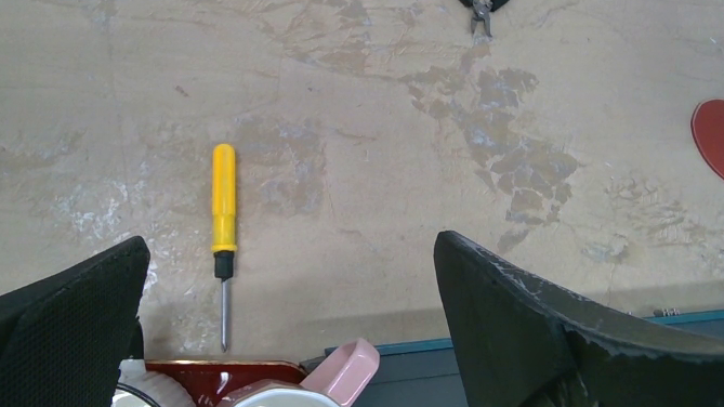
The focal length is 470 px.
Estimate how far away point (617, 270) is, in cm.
38.2
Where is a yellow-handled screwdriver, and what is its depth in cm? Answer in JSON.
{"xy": [224, 153], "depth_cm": 34.9}
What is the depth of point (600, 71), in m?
0.44
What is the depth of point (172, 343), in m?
0.32
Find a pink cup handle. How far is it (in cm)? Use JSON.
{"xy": [339, 380], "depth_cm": 23.5}
